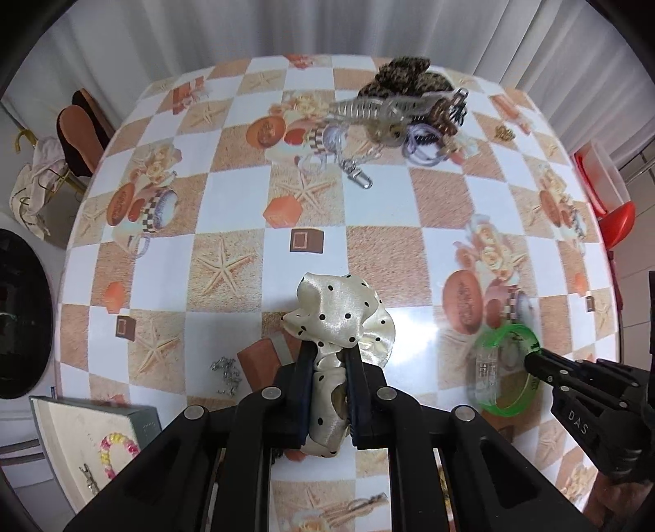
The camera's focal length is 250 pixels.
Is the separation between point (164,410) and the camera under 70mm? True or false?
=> false
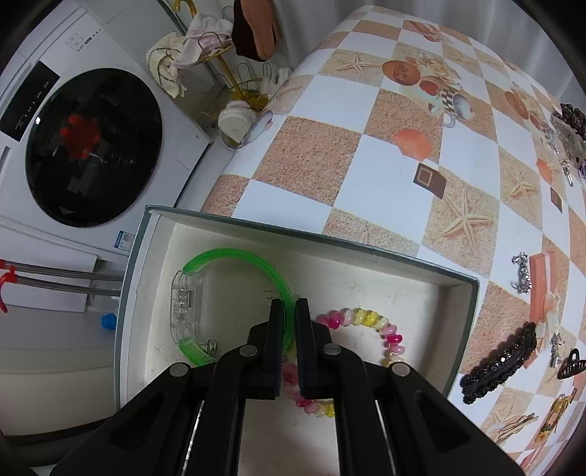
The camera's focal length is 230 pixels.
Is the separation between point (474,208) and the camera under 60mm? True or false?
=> false
